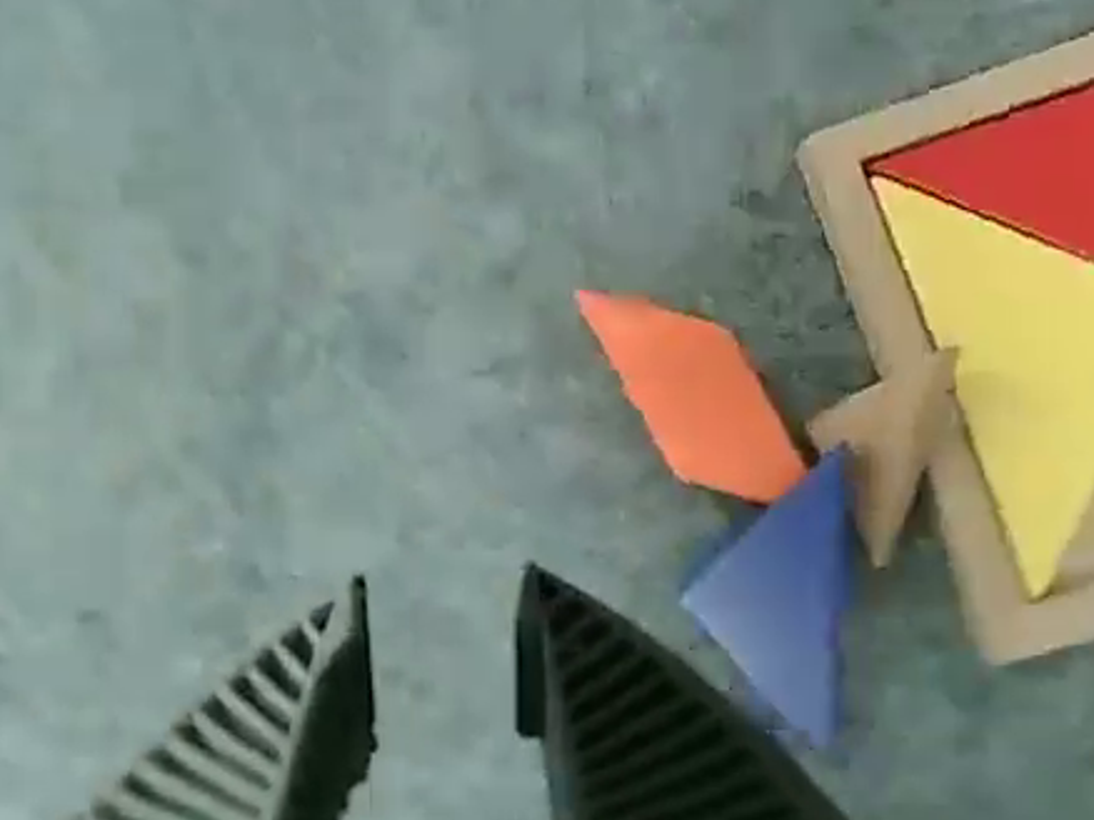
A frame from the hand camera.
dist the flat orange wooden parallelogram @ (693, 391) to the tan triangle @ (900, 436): 4.3 cm
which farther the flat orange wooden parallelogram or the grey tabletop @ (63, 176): the grey tabletop
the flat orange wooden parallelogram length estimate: 5.0 cm
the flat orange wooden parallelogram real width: 2.5 cm
